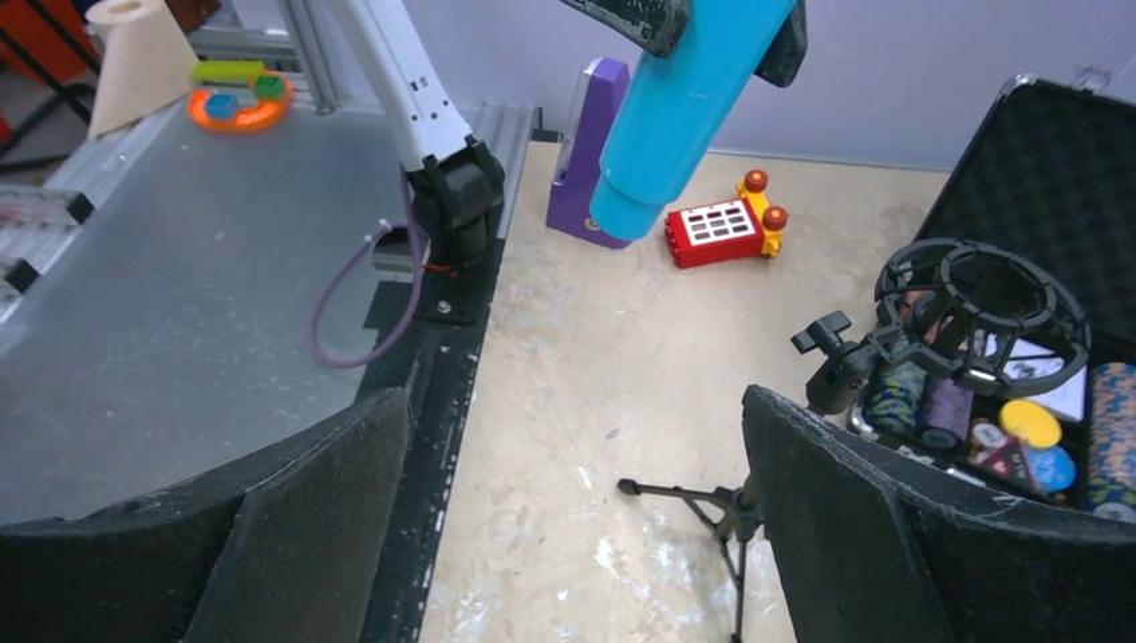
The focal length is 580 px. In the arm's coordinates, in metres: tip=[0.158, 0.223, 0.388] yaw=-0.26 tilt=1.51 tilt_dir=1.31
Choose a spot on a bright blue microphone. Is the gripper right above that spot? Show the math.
Bright blue microphone: at (683, 114)
Spot straight below the gripper: below the picture
Gap right in the picture ≈ 0.032 m
Gap up in the picture ≈ 0.085 m
Picture right, in the arm's axes = (cos(yaw), sin(yaw)) = (cos(-0.26), sin(-0.26)) = (0.966, -0.257)
Picture up, in the arm's axes = (-sin(yaw), cos(yaw)) = (0.257, 0.966)
Move = gap right × picture right + gap up × picture up = 0.032 × (0.966, -0.257) + 0.085 × (0.257, 0.966) = (0.053, 0.074) m
Target = tip + move = (0.158, 0.223) + (0.053, 0.074) = (0.211, 0.297) m
Length of the move = √(0.053² + 0.074²) = 0.091 m
Lined up (within 0.02 m)? 0.091 ≥ 0.02, so no
